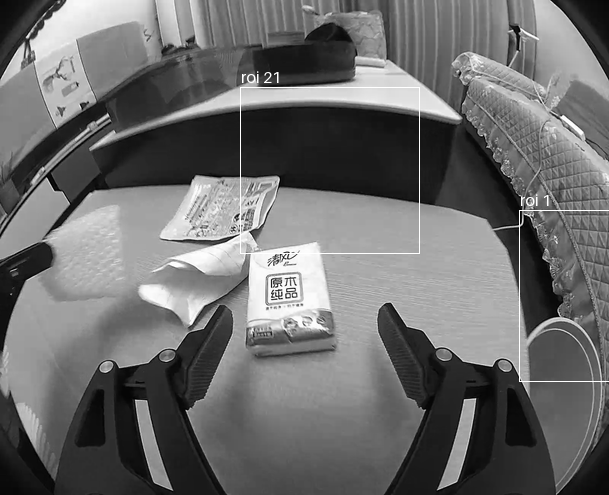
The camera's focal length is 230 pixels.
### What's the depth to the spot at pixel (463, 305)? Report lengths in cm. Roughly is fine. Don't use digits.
Fifteen centimetres.

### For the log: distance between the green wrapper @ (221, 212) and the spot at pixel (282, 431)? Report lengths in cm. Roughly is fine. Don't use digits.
Twenty-one centimetres.

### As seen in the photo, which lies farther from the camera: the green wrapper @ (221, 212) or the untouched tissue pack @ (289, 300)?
The green wrapper.

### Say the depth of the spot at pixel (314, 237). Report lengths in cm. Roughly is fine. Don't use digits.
Twenty centimetres.

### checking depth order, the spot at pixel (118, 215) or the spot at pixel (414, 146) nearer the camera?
The spot at pixel (118, 215).

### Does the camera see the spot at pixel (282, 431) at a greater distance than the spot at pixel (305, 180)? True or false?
False.

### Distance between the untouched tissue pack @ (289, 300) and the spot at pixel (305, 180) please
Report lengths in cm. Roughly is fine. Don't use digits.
Fifteen centimetres.

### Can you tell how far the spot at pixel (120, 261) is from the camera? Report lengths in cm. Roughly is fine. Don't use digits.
Twelve centimetres.

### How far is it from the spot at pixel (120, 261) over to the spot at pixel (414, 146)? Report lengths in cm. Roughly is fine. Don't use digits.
Twenty-five centimetres.

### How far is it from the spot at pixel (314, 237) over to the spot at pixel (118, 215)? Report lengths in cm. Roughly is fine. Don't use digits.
Sixteen centimetres.

